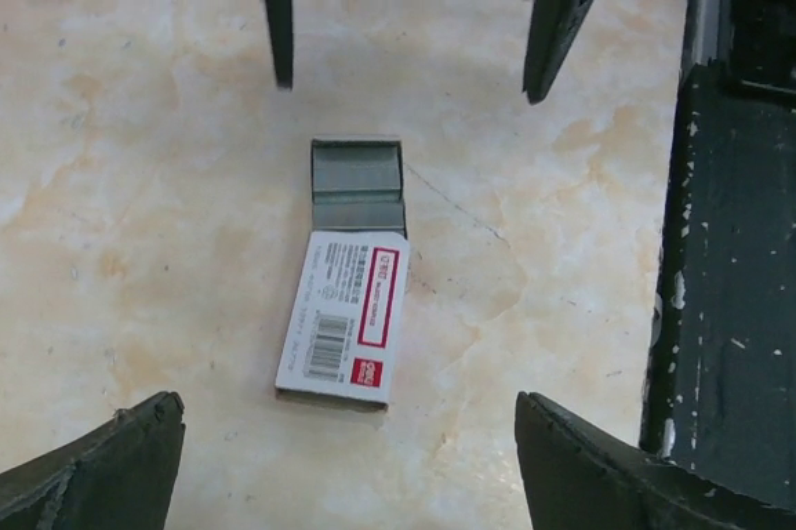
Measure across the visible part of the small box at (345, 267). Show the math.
Real size ≈ 3.8 cm
Edge pixels: (305, 261), (406, 276)
Size in pixels = sqrt((406 - 305)^2 + (276 - 261)^2) = 102 px
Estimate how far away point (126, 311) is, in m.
0.227
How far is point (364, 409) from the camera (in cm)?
20.8
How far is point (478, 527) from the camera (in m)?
0.189
